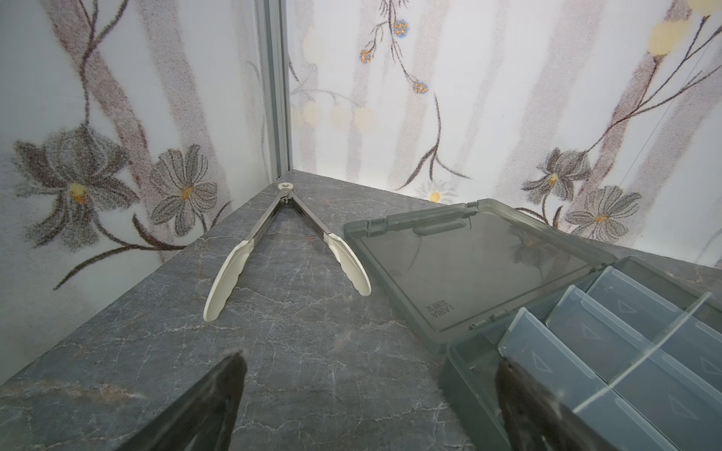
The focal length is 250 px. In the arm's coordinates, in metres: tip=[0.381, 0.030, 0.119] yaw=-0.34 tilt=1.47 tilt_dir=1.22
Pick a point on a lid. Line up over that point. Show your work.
Lid: at (460, 262)
Where the gripper would land: below the image
Error right in the image ≈ 0.136 m
Error up in the image ≈ 0.199 m
Image right, in the arm's axes = (cos(yaw), sin(yaw)) = (cos(-0.34), sin(-0.34)) = (0.943, -0.333)
Image up, in the arm's axes = (-sin(yaw), cos(yaw)) = (0.333, 0.943)
Move = error right × image right + error up × image up = 0.136 × (0.943, -0.333) + 0.199 × (0.333, 0.943) = (0.195, 0.142) m
New position = tip + move = (0.381, 0.030) + (0.195, 0.142) = (0.576, 0.172) m
Distance to move = √(0.195² + 0.142²) = 0.241 m
Already lined up (within 0.02 m)? 0.241 ≥ 0.02, so no
